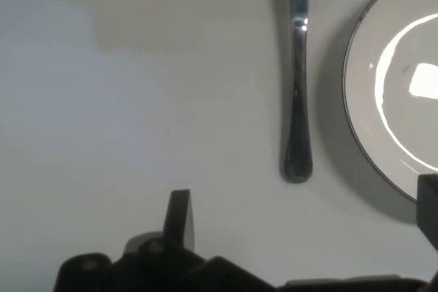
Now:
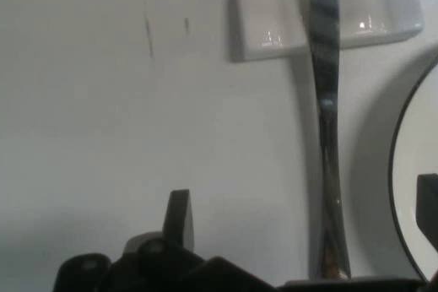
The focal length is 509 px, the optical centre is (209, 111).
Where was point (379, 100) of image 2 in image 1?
[342, 30]
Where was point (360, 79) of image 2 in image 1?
[328, 13]
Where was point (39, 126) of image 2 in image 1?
[71, 38]
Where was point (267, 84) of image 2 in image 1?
[253, 14]
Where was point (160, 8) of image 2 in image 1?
out of view
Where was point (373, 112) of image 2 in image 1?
[337, 39]
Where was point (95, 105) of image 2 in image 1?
[116, 24]
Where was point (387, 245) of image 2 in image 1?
[343, 143]
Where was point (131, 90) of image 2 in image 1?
[145, 14]
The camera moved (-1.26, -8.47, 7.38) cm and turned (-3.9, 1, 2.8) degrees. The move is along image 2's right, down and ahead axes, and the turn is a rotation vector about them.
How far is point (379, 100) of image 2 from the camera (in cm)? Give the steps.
Same point in image 1: (342, 30)
Lens distortion: small
Corrected for the turn = (342, 30) rotated by (3.9, -1, -2.8) degrees = (329, -12)
Disparity in y = -12 − 100 = -112 px
Pixels from centre = -12 − 111 = -123 px
Depth = (focal length × move down − pixels from centre × move ahead) ÷ disparity = (509 × (-8.47) − (-123) × 7.38) ÷ (-112) = (-4311.23 − (-907.74)) ÷ (-112) = -3403.49 ÷ (-112) = 30.4 cm
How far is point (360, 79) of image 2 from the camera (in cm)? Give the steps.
Same point in image 1: (328, 13)
Lens distortion: small
Corrected for the turn = (328, 13) rotated by (3.9, -1, -2.8) degrees = (315, -29)
Disparity in y = -29 − 79 = -108 px
Pixels from centre = -29 − 111 = -140 px
Depth = (focal length × move down − pixels from centre × move ahead) ÷ disparity = (509 × (-8.47) − (-140) × 7.38) ÷ (-108) = (-4311.23 − (-1033.2)) ÷ (-108) = -3278.03 ÷ (-108) = 30.4 cm
